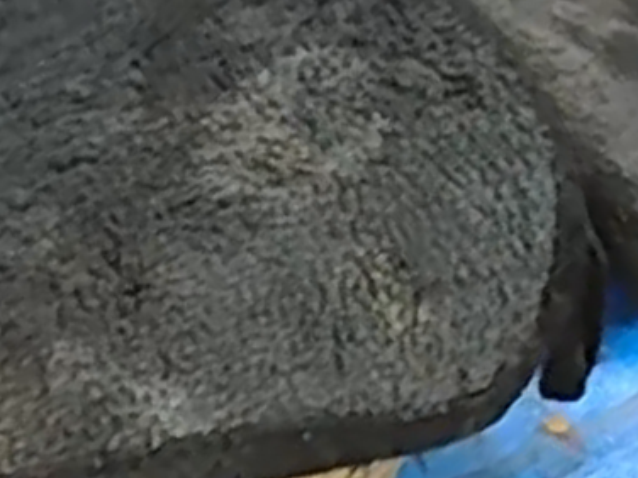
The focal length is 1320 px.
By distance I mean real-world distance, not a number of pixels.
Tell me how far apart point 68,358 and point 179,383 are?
0.043 feet

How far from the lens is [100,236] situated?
0.511 feet

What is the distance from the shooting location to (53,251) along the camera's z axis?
0.494 ft

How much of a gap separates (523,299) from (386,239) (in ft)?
0.069

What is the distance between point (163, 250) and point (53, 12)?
49mm

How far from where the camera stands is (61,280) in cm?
14.9

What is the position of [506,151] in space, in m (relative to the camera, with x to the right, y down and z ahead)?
(0.025, -0.012, 0.183)

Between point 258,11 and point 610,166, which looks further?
point 610,166

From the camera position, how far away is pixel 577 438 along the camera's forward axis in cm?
23.3

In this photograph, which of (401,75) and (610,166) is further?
(610,166)

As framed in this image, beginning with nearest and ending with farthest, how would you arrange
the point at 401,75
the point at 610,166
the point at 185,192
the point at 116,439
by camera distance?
the point at 116,439 → the point at 185,192 → the point at 401,75 → the point at 610,166

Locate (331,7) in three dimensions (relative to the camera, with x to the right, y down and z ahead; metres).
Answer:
(0.002, -0.035, 0.199)

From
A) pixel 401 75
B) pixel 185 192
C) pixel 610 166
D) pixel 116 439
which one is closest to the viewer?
pixel 116 439

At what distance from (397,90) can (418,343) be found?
4.0 cm

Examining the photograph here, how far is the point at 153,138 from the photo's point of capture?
0.169m

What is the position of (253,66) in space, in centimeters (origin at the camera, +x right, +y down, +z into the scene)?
(-0.9, -2.4, 18.2)

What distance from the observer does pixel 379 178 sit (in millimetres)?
173

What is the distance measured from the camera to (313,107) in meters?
0.180

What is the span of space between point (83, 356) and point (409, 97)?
6.4 centimetres

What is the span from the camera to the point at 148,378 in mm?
149

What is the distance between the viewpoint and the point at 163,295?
15.5 cm

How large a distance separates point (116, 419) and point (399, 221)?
46 mm

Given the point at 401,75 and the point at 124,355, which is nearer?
the point at 124,355
